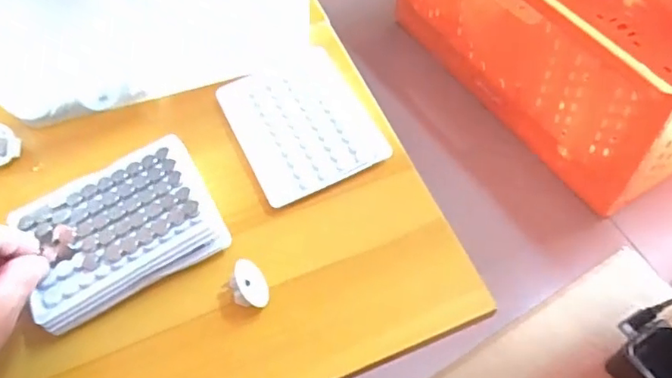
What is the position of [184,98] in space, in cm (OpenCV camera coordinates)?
(-12.6, -7.5, 48.6)

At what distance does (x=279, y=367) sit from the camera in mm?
377

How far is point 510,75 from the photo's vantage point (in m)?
0.941

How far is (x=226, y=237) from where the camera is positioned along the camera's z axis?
41.4 cm

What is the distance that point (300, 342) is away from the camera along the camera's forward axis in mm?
383

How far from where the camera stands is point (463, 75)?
105.6cm

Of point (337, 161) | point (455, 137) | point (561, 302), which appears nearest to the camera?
point (337, 161)

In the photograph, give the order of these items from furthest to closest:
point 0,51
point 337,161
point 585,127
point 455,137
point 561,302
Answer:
point 455,137 > point 585,127 > point 561,302 > point 0,51 > point 337,161

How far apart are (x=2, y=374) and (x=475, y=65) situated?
83.8 cm

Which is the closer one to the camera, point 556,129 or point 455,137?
point 556,129

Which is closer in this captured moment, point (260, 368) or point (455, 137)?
point (260, 368)

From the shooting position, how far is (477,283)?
1.272 feet

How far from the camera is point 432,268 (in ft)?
1.292

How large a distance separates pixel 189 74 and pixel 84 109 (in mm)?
91

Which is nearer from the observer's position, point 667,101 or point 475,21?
point 667,101

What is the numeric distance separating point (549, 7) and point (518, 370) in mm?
512

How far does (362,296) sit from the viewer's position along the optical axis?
39.3 cm

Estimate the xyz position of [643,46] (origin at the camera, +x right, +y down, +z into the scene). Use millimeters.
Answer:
(561, -260, 1070)

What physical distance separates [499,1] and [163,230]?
674 millimetres

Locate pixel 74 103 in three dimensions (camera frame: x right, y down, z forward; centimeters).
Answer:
(-21.6, -7.1, 48.4)

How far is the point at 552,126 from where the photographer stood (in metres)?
0.907

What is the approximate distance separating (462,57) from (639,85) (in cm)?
35.8

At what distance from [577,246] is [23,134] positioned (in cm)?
79.8
